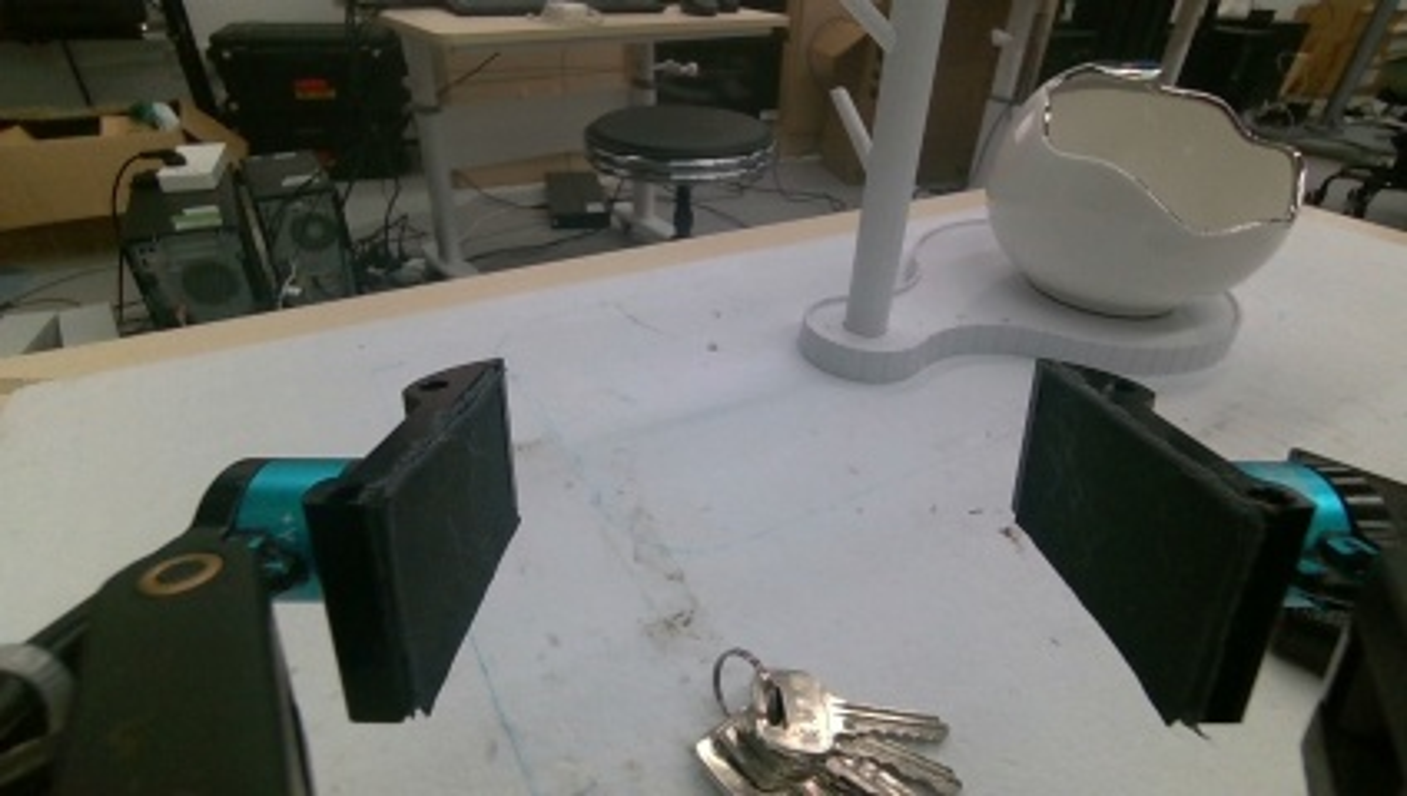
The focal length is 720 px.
The span of the white bowl from edge to edge is 12 centimetres.
